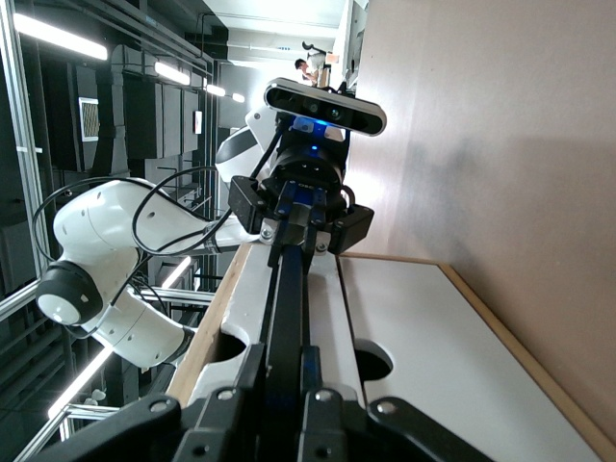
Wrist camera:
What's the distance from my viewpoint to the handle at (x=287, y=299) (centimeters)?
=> ~18.8 cm
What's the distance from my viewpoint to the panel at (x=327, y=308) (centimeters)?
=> ~23.3 cm
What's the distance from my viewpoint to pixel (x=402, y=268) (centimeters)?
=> ~35.0 cm
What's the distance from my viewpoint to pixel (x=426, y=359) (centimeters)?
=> ~21.4 cm
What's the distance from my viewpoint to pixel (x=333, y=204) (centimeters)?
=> ~32.7 cm
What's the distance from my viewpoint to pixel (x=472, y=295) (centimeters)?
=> ~30.9 cm
